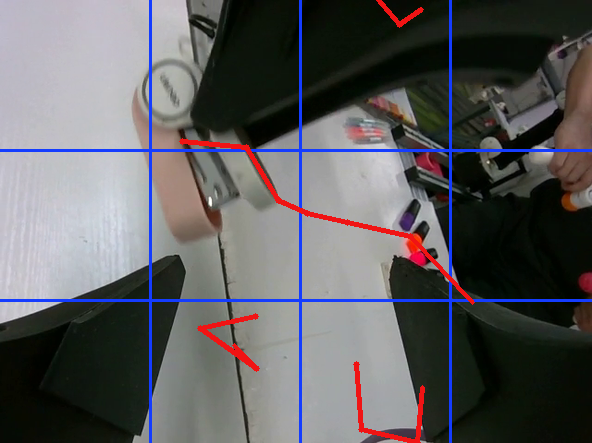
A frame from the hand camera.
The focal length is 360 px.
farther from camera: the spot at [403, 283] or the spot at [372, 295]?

the spot at [372, 295]

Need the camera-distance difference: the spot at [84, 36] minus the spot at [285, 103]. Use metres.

0.228 m

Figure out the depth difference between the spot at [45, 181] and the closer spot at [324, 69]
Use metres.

0.170 m

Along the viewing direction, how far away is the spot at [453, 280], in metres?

0.775 m

